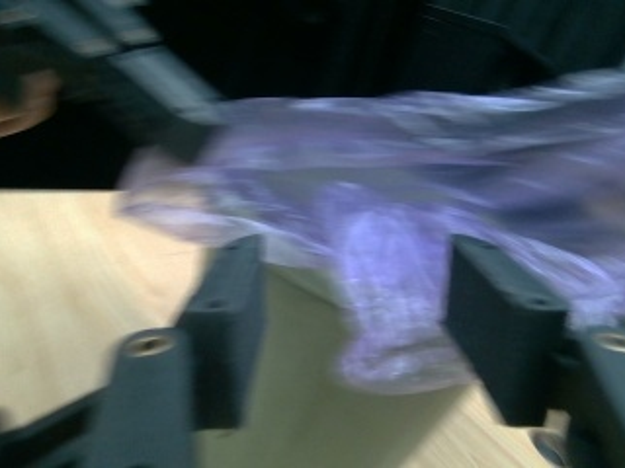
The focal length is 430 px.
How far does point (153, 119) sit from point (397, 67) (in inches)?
63.17

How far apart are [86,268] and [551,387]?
0.430 metres

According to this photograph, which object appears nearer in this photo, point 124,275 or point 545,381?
point 545,381

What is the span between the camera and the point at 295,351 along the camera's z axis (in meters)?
0.187

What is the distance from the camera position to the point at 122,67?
139 millimetres

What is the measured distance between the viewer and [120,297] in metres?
0.395

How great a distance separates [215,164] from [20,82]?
0.066 m

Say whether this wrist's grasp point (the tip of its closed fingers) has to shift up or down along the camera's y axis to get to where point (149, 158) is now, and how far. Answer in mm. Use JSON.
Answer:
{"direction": "up", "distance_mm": 34}

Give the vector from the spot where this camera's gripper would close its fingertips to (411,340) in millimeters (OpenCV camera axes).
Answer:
(21, 27, 20)

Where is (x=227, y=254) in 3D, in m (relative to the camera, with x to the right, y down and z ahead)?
(-0.018, 0.004, 0.090)

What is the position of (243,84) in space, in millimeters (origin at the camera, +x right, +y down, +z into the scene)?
(-239, -516, 1468)

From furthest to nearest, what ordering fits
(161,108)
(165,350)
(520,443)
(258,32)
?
(258,32) > (520,443) > (161,108) > (165,350)

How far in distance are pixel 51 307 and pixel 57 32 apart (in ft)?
0.965

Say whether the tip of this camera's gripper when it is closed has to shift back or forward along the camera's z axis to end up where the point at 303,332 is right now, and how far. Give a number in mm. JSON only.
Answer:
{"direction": "forward", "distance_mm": 70}

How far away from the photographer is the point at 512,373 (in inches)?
2.86

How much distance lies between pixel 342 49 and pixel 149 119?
59.54 inches

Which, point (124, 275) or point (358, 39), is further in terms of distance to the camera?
point (358, 39)

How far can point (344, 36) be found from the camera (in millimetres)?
1492

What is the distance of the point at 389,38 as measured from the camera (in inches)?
60.36

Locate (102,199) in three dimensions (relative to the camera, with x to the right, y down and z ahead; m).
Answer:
(-0.265, -0.043, 0.538)

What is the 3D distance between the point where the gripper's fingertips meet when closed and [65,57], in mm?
111

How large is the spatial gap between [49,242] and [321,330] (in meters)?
0.370

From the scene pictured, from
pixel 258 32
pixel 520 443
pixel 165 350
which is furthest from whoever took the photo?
pixel 258 32

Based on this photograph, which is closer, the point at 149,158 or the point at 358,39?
the point at 149,158

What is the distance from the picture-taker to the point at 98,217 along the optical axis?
1.641ft

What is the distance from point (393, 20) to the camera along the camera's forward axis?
4.943 ft

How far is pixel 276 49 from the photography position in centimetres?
145.9
